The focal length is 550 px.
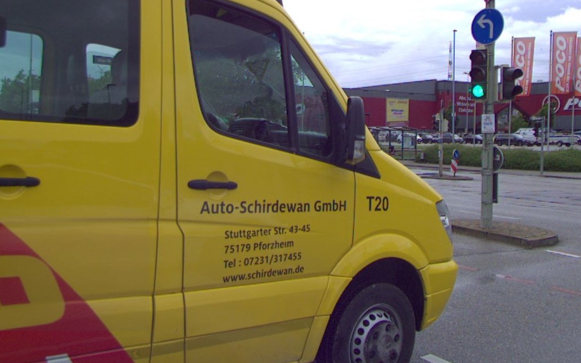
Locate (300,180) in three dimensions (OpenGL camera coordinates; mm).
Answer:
(47, 3, -2838)

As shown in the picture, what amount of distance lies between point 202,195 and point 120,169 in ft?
1.30

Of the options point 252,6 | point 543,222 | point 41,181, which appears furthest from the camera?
point 543,222

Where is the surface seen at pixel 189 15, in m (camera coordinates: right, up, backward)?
(-0.60, 0.93, -3.15)

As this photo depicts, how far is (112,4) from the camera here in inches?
88.0

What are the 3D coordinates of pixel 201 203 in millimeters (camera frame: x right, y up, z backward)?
(-407, -94, -2506)

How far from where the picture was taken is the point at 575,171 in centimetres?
3379

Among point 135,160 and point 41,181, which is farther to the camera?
point 135,160

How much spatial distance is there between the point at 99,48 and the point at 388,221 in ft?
6.14

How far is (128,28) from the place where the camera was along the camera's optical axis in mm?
2295

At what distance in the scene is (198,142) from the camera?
2496 mm

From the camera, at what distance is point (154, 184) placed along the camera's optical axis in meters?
2.36

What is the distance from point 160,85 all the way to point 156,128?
181mm

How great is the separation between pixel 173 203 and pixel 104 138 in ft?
1.30

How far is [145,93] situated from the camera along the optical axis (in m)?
2.33

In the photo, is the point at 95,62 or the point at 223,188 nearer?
the point at 95,62

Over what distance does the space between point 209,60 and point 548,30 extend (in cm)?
4111

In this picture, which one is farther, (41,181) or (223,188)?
(223,188)

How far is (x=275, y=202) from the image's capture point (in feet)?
9.04

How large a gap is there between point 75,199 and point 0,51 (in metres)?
0.61

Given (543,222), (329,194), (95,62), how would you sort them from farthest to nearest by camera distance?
(543,222), (329,194), (95,62)

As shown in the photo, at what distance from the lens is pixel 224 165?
255 cm

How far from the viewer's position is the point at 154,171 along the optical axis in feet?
7.72
